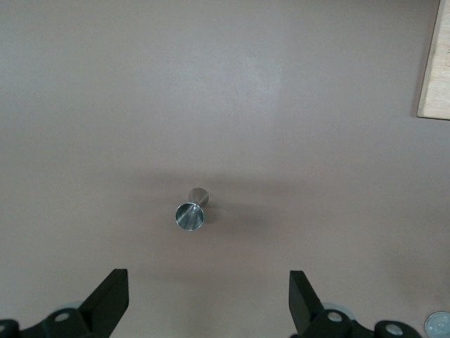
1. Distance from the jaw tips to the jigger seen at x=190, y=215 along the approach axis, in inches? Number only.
10.7
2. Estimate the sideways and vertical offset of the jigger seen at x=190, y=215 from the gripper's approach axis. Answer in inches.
2.0 left and 1.2 down
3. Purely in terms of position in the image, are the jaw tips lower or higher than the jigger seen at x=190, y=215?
lower
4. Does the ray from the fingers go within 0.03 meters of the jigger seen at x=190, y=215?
nope
